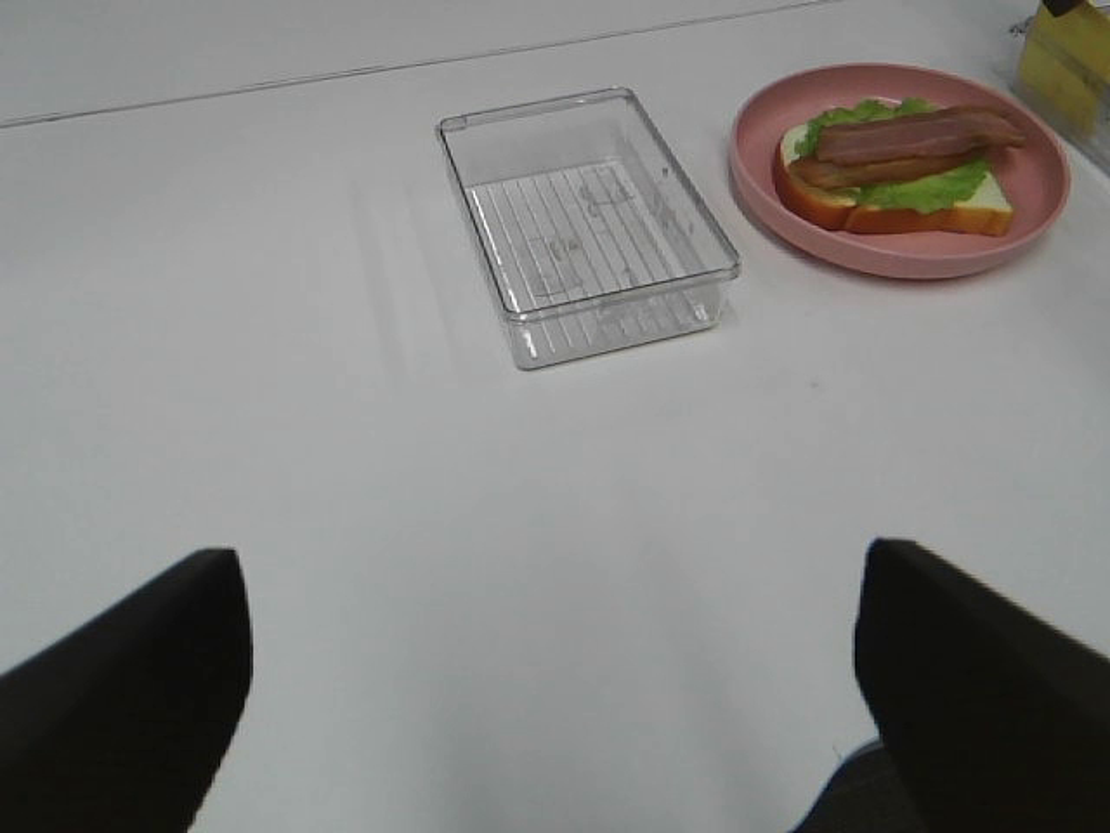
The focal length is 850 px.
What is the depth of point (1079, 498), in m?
0.417
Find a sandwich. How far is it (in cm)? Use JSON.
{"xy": [876, 165], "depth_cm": 53.5}
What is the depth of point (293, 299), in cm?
51.4
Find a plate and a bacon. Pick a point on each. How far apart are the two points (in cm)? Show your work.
Plate: pixel (1034, 177), depth ≈ 55.2 cm
Bacon: pixel (949, 131), depth ≈ 54.5 cm
Gap across the image ≈ 6.4 cm
Depth gap = 55.2 - 54.5 = 0.7 cm
Distance = √(gap across the image² + depth gap²) = √(6.4² + 0.7²) = 6.4 cm
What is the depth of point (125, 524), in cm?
41.3
